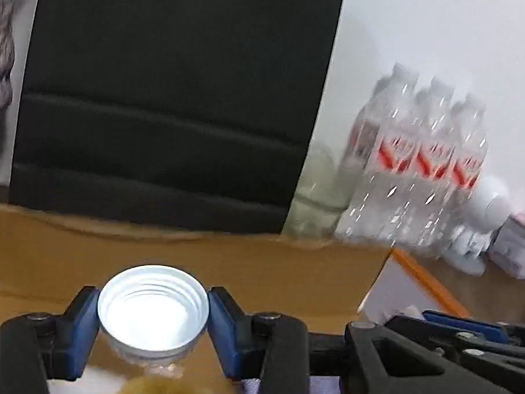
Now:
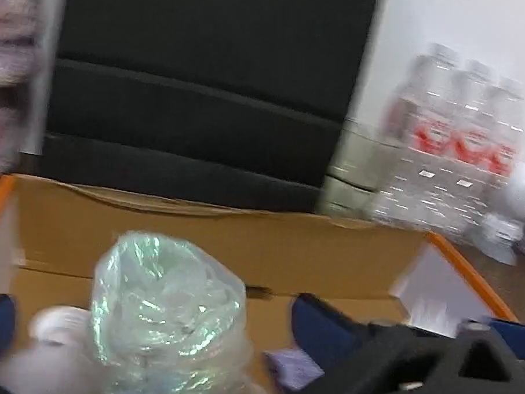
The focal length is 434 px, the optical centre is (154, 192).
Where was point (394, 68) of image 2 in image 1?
[355, 90]
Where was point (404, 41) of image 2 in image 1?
[364, 64]
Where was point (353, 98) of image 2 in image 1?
[311, 122]
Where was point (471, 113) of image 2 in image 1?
[433, 130]
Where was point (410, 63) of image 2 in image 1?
[371, 85]
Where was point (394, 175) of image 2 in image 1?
[359, 194]
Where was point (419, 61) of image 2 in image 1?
[380, 82]
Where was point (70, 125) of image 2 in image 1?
[39, 156]
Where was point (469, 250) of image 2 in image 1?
[435, 263]
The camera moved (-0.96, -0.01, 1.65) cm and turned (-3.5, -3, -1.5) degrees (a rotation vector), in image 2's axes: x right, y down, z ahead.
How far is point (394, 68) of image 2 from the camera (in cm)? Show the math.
Match in image 1: (355, 90)
Lens distortion: too large to triangulate
Depth ≈ 42.8 cm
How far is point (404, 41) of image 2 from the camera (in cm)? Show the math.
Match in image 1: (364, 64)
Lens distortion: too large to triangulate
Depth ≈ 41.3 cm
